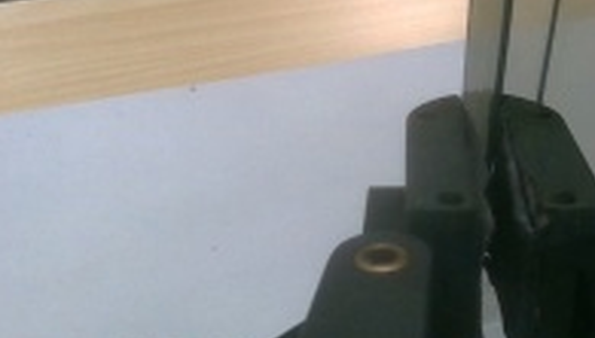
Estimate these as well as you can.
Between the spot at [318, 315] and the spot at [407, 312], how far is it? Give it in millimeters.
~8 millimeters
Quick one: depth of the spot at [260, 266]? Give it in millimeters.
~209 millimeters
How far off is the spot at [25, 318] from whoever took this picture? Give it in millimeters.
~207 millimeters
